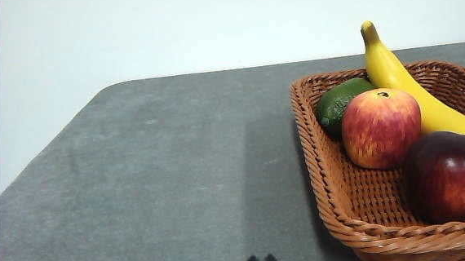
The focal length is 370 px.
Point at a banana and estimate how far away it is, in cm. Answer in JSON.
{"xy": [385, 70], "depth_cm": 39.3}
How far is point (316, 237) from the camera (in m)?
0.30
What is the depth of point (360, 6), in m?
0.67
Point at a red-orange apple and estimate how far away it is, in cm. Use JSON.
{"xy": [382, 117], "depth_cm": 31.4}
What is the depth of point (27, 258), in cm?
31.3
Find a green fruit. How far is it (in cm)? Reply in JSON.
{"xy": [333, 103], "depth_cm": 38.1}
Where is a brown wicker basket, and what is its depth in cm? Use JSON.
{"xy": [362, 203], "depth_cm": 31.3}
